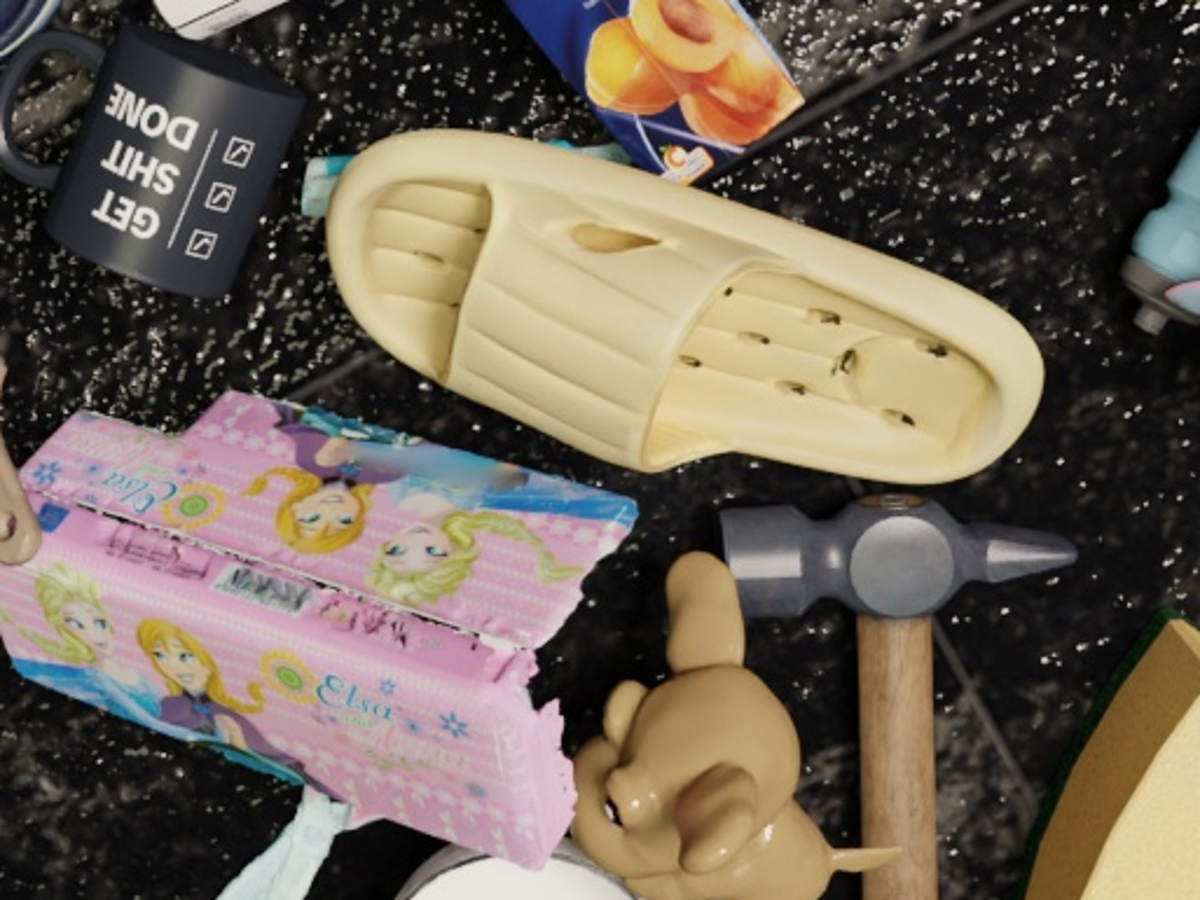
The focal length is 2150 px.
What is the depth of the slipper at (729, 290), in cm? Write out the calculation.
Opposite edges: (324, 214), (1013, 443)
Actual size across the line of sight ≈ 25.2 cm
Apparent size = √((1013 − 324)² + (443 − 214)²) = 726 px
Depth = focal length × actual size / apparent size = 2150 × 25.2 / 726 = 74.6 cm
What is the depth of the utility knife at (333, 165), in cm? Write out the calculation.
Opposite edges: (299, 201), (618, 144)
Actual size across the line of sight ≈ 12.0 cm
Apparent size = √((618 − 299)² + (201 − 144)²) = 324 px
Depth = focal length × actual size / apparent size = 2150 × 12.0 / 324 = 79.6 cm
